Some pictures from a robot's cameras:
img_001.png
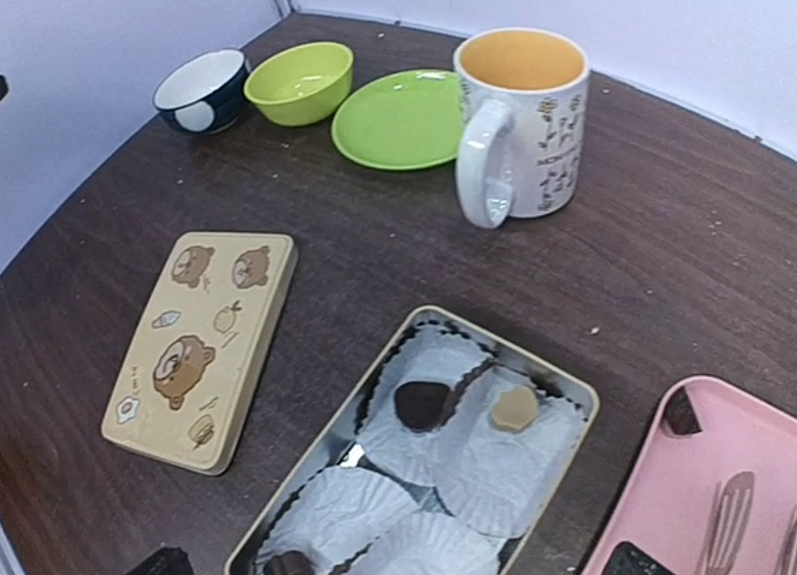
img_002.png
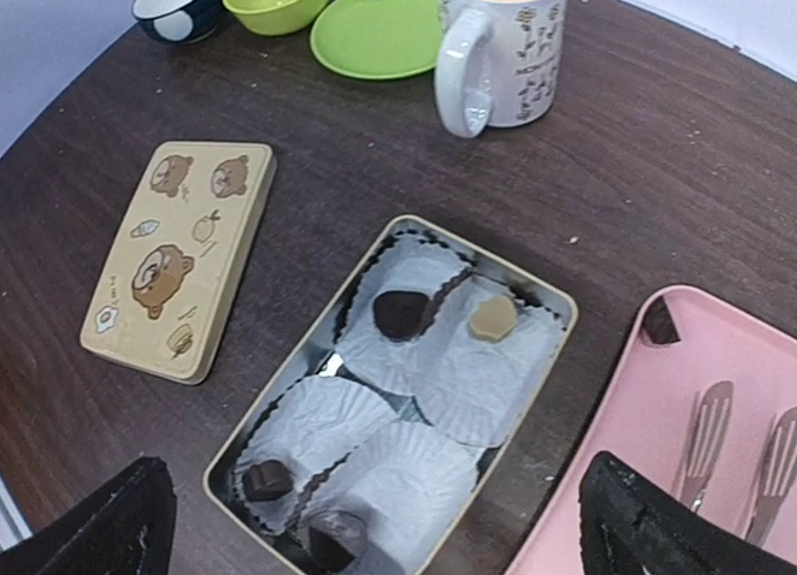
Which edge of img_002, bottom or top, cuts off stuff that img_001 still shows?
top
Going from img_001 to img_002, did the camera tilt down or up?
down
